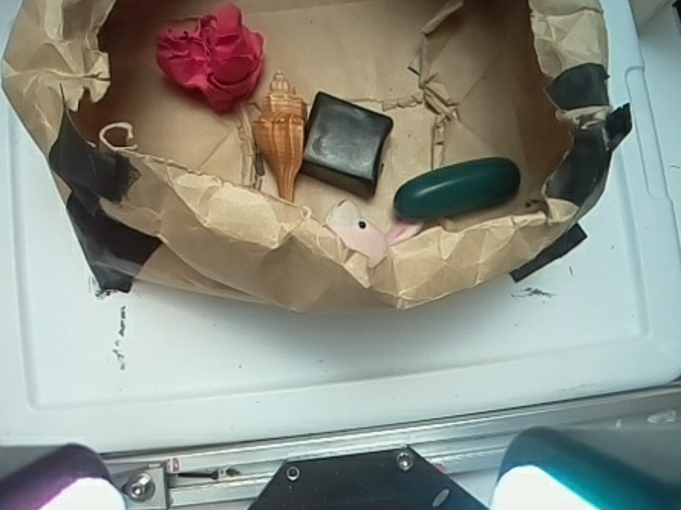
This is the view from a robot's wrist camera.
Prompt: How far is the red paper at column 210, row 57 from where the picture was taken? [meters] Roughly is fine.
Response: 0.29 meters

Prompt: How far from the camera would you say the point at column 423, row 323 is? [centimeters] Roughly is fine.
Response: 30 centimeters

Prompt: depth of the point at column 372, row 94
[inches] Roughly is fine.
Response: 12 inches

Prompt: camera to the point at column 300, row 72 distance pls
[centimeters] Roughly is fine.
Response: 31 centimeters

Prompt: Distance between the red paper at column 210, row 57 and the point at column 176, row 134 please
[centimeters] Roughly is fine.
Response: 5 centimeters

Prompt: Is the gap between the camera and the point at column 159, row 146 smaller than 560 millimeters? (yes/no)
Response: yes

